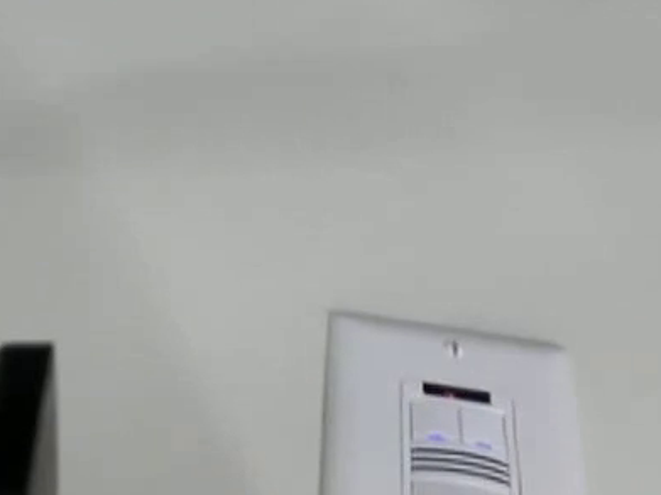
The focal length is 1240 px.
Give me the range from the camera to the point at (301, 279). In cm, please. 41.2 cm.
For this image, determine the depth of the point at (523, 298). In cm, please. 42.2 cm.
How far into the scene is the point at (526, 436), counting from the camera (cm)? 39.0 cm.
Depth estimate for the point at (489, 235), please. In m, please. 0.437 m.
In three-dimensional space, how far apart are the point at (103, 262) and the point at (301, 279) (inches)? 2.6 in.
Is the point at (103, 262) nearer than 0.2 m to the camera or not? No.
